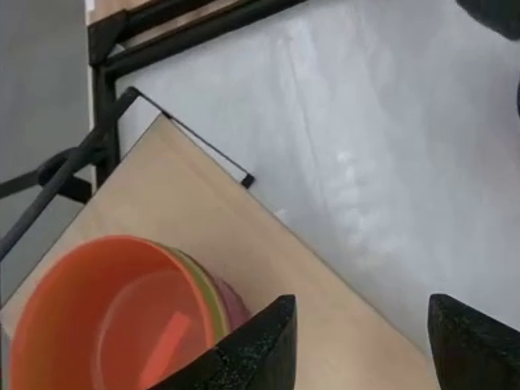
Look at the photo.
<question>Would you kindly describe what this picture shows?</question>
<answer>A gripper's black fingers reach over a light wooden board with nested round containers, the innermost orange, beside a black metal frame and a pale grey surface.</answer>
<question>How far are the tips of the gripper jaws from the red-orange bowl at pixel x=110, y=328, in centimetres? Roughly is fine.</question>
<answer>20</answer>
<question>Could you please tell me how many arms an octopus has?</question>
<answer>Eight arms</answer>
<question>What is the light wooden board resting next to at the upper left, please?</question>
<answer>A black metal frame</answer>
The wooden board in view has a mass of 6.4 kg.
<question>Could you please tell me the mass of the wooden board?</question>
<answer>6.4 kg</answer>
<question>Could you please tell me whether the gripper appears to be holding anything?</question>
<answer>The gripper's jaws are apart and nothing is clearly held between them.</answer>
